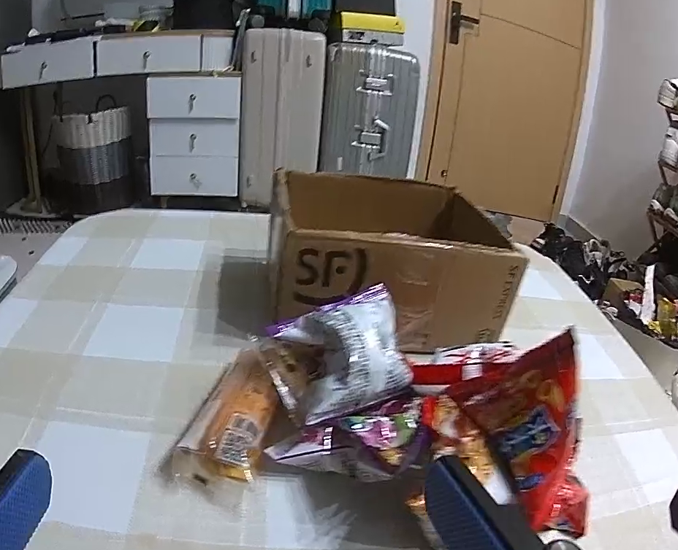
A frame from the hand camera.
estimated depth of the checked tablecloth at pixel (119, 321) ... 37.7 cm
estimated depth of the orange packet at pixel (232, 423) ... 26.1 cm
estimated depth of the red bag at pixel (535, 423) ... 22.9 cm
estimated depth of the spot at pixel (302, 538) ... 22.2 cm
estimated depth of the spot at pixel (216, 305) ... 42.6 cm
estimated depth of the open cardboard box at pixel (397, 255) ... 37.0 cm
